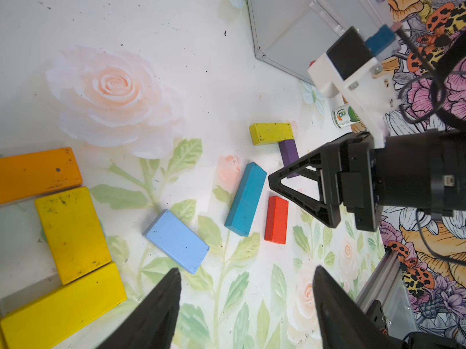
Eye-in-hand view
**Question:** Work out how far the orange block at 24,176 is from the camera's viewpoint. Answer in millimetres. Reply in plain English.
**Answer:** From where the picture was taken, the orange block at 24,176 is about 135 mm away.

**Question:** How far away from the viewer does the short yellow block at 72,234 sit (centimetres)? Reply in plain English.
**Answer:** The distance from the camera to the short yellow block at 72,234 is 14.4 cm.

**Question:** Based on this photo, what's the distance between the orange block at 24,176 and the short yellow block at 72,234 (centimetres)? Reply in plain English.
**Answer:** The estimated distance from the short yellow block at 72,234 to the orange block at 24,176 is 4.9 cm.

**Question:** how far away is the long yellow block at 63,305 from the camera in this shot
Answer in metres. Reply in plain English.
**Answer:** The long yellow block at 63,305 has a depth from the camera of 0.134 m.

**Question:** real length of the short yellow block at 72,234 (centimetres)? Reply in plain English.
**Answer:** From one end to the other, the short yellow block at 72,234 is roughly 5.9 cm.

